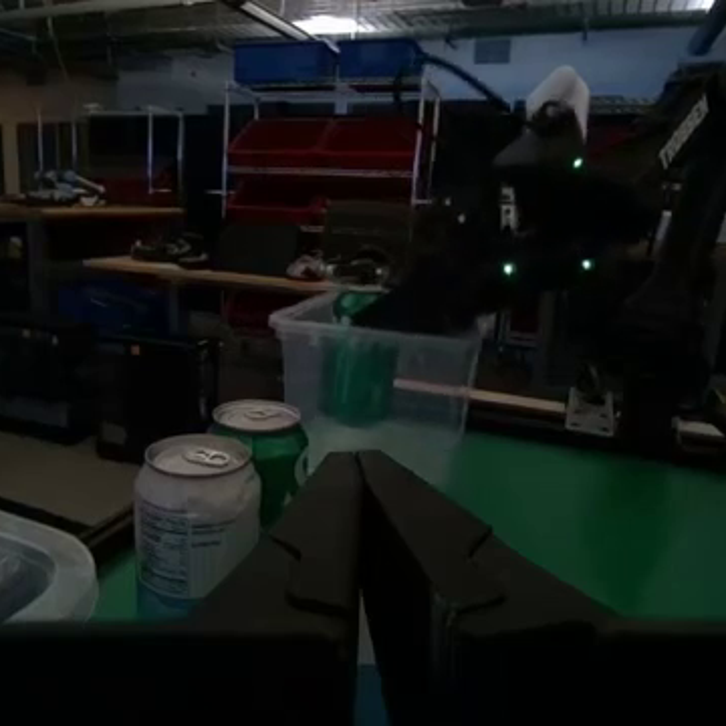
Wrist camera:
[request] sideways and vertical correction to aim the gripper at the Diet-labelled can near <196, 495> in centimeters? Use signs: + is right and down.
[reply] -5.5, 10.6
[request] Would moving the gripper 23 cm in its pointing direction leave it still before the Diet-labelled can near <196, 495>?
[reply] no
